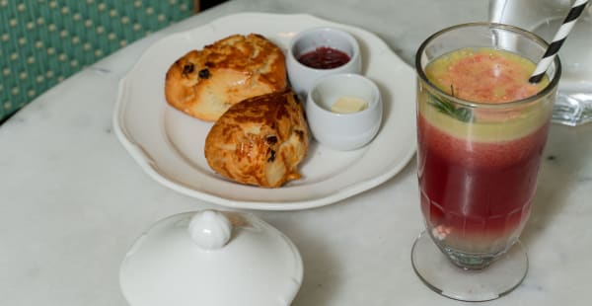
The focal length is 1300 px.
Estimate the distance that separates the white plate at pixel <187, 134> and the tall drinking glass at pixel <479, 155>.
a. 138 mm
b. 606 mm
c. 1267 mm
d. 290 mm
d.
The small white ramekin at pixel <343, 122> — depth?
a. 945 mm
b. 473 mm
a.
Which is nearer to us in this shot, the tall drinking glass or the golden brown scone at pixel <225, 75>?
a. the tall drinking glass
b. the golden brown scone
a.
